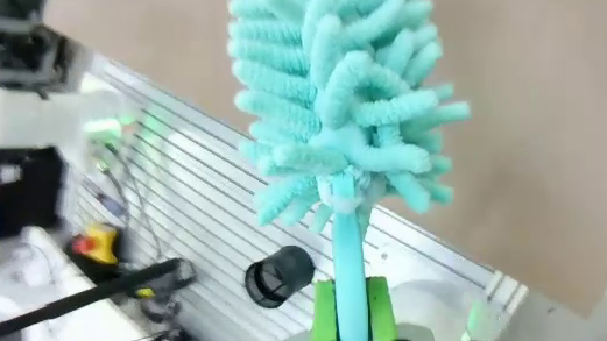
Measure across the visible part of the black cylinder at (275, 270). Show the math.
Actual size ≈ 6.2 cm
Edges: (266, 259), (293, 293)
Apparent size = √((293 − 266)² + (293 − 259)²) = 43 px
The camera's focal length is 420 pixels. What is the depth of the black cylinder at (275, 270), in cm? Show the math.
Distance = focal length × actual size / apparent size = 420 × 6.2 / 43 = 60.6 cm
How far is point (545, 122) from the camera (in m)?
0.410
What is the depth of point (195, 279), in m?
0.742
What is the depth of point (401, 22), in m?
0.119
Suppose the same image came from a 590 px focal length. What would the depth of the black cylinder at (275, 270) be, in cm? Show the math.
Distance = focal length × actual size / apparent size = 590 × 6.2 / 43 = 85.1 cm
